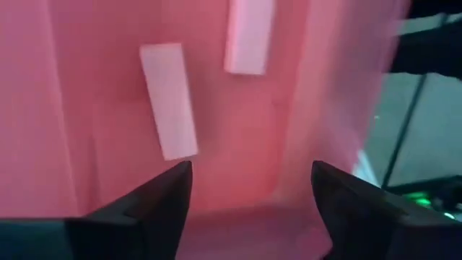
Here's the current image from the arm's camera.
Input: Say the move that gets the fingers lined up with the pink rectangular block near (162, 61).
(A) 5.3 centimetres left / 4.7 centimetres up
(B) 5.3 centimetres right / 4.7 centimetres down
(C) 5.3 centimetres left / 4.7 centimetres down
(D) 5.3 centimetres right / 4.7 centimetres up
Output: A
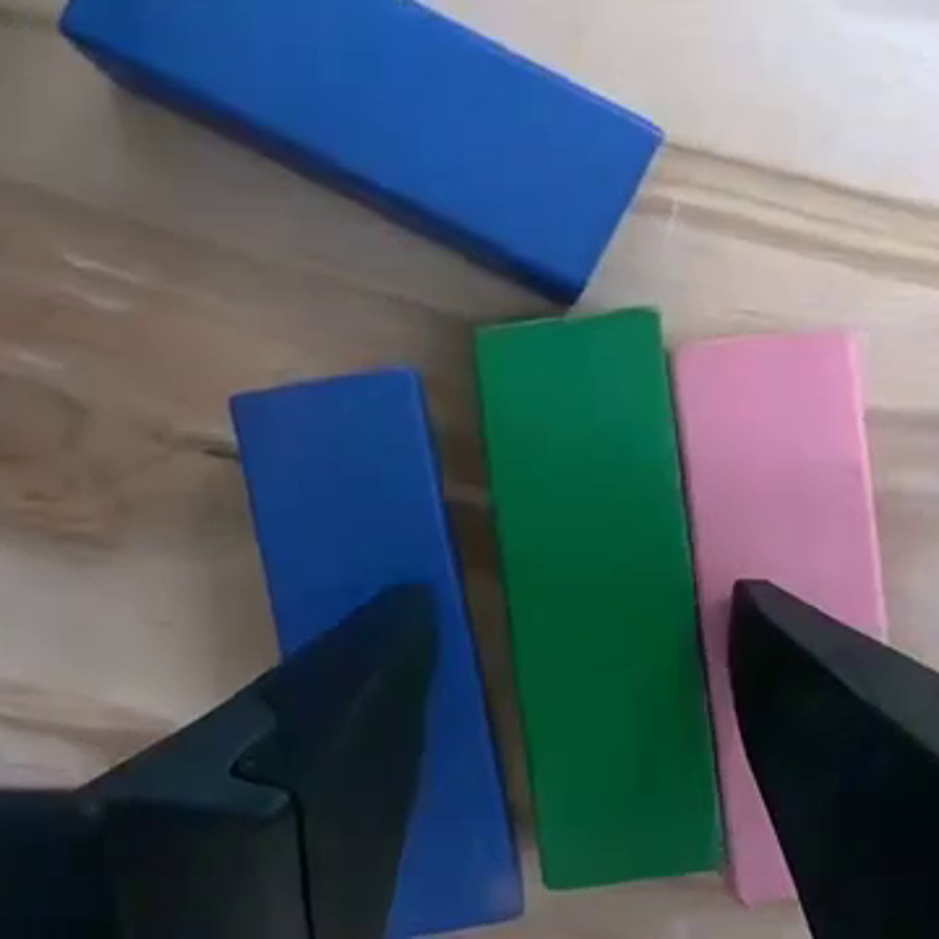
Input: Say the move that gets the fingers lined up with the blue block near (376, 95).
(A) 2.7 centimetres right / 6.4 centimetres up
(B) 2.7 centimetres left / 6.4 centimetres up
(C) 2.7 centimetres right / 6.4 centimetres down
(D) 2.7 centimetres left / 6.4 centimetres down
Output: B
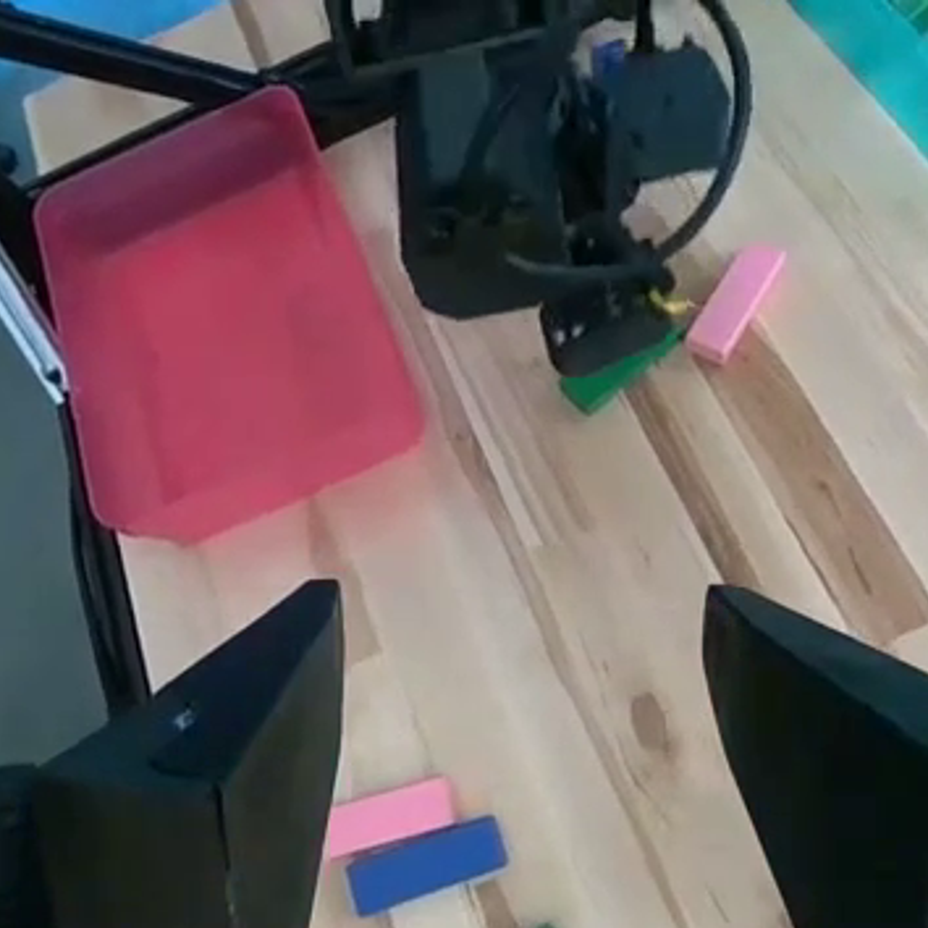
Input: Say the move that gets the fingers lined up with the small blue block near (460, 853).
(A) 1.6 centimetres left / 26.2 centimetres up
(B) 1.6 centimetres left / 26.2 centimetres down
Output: B
